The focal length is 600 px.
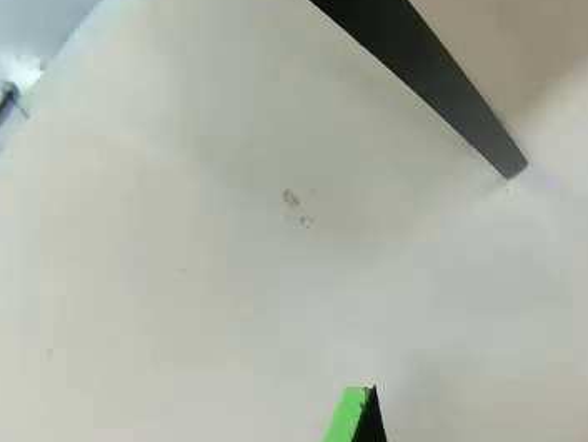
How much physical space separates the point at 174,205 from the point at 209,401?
0.089 m

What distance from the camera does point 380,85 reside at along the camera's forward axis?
9.76 inches

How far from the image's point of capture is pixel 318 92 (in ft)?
0.841

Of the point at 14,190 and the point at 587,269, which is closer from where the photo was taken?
the point at 587,269

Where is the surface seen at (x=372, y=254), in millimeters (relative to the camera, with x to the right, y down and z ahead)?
(31, 13, 238)

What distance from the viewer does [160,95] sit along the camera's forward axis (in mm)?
283

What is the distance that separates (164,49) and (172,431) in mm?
181

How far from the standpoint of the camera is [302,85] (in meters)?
0.259

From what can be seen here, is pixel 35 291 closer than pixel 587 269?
No

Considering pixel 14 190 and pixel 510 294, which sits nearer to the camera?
pixel 510 294

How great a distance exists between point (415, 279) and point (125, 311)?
5.27 inches

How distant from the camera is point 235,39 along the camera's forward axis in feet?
0.894

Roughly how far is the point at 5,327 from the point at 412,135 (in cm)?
23.0

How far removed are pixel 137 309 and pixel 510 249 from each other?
16.6 centimetres

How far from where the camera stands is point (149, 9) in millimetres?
292

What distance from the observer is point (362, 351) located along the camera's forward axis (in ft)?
0.766

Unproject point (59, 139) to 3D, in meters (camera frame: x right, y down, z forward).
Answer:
(-0.123, -0.044, 0.298)

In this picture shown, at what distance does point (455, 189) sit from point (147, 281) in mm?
142

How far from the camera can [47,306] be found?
28.7 cm

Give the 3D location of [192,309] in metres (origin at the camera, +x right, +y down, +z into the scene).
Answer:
(-0.045, 0.039, 0.260)

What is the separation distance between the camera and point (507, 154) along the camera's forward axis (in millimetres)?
212
